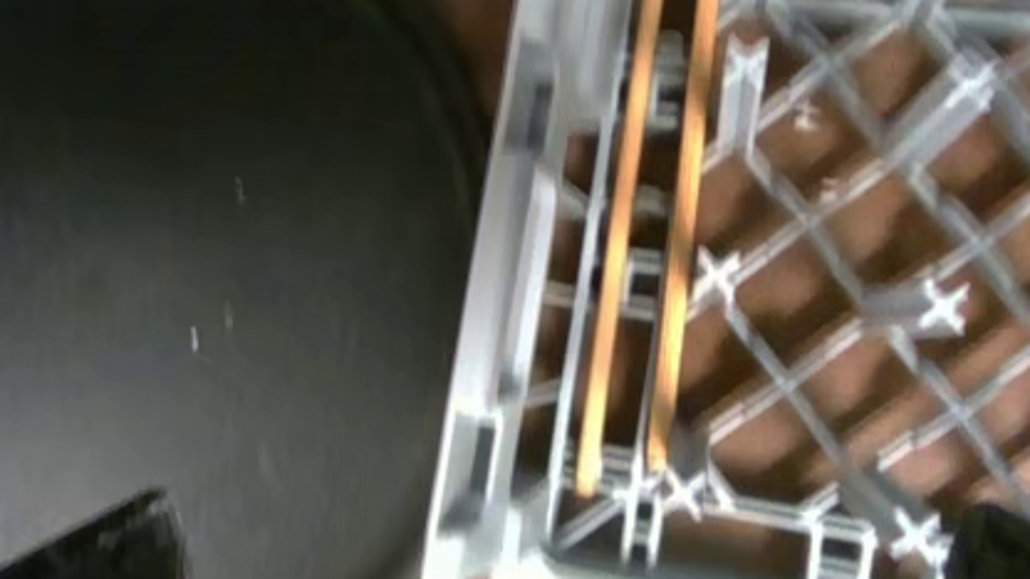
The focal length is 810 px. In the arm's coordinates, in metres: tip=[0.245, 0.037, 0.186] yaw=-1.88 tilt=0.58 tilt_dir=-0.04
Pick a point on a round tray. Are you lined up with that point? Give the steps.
Round tray: pixel (105, 194)
Going straight down, the gripper lands at: (656, 413)
Error right in the image ≈ -0.230 m
Error up in the image ≈ 0.084 m
Image right, in the arm's axes = (cos(yaw), sin(yaw)) = (cos(-1.88), sin(-1.88)) = (-0.304, -0.953)
Image up, in the arm's axes = (-sin(yaw), cos(yaw)) = (0.953, -0.304)
Move = error right × image right + error up × image up = -0.230 × (-0.304, -0.953) + 0.084 × (0.953, -0.304) = (0.150, 0.194) m
Target = tip + move = (0.245, 0.037) + (0.150, 0.194) = (0.395, 0.231) m
Distance to move = √(0.150² + 0.194²) = 0.245 m
Lined up (within 0.02 m)? 0.245 ≥ 0.02, so no
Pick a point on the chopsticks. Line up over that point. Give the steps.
Chopsticks: pixel (692, 171)
Going straight down, the gripper lands at: (656, 413)
Error right in the image ≈ 0.013 m
Error up in the image ≈ 0.081 m
Image right, in the arm's axes = (cos(yaw), sin(yaw)) = (cos(-1.88), sin(-1.88)) = (-0.304, -0.953)
Image up, in the arm's axes = (-sin(yaw), cos(yaw)) = (0.953, -0.304)
Move = error right × image right + error up × image up = 0.013 × (-0.304, -0.953) + 0.081 × (0.953, -0.304) = (0.073, -0.037) m
Target = tip + move = (0.245, 0.037) + (0.073, -0.037) = (0.318, 0.000) m
Distance to move = √(0.073² + (-0.037)²) = 0.082 m
Lined up before the move (within 0.02 m)? 0.082 ≥ 0.02, so no
